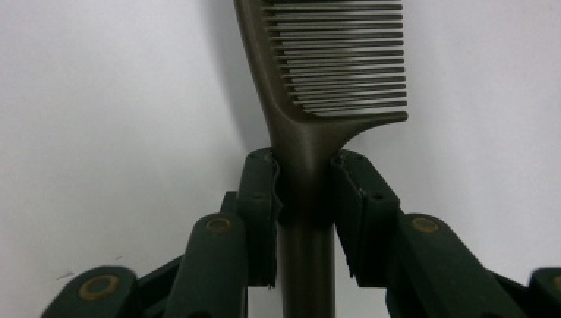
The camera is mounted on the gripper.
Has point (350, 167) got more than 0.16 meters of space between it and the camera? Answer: no
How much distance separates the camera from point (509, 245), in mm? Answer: roughly 149 millimeters
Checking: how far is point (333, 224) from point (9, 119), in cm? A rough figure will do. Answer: roughly 11 centimeters
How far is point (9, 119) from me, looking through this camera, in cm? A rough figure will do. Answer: roughly 10 centimeters
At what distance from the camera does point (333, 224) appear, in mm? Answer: roughly 95 millimeters
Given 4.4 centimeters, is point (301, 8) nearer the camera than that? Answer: no
